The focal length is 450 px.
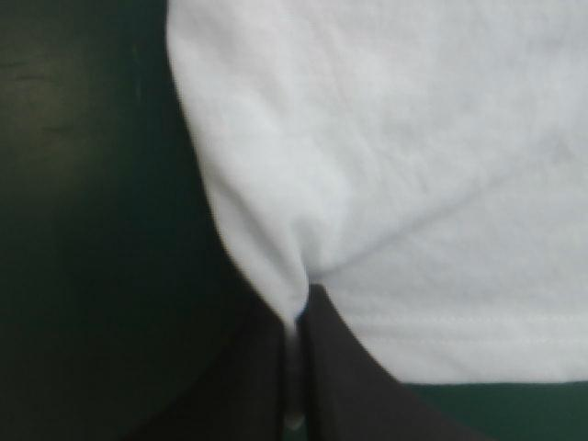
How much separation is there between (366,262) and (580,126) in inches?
2.20

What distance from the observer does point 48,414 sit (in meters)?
0.117

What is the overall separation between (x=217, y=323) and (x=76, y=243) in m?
0.037

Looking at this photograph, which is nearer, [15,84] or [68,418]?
[15,84]

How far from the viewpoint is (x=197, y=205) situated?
0.322 feet

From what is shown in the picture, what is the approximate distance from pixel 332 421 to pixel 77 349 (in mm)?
74

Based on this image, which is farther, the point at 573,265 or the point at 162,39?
the point at 573,265

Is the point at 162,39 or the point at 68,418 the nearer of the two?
the point at 162,39

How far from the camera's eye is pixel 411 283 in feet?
0.369

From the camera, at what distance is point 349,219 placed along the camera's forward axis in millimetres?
104

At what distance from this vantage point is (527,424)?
0.136 m

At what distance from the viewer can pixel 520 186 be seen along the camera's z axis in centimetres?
10.8

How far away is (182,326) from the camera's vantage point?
0.109 m

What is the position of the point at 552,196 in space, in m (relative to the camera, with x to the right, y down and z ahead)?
(0.062, 0.000, 0.109)

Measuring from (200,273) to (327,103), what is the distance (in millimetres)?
48

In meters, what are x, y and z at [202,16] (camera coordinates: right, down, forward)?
(-0.016, -0.033, 0.083)

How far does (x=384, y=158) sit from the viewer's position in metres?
0.101

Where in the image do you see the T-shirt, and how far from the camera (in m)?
[386,165], 0.102 m
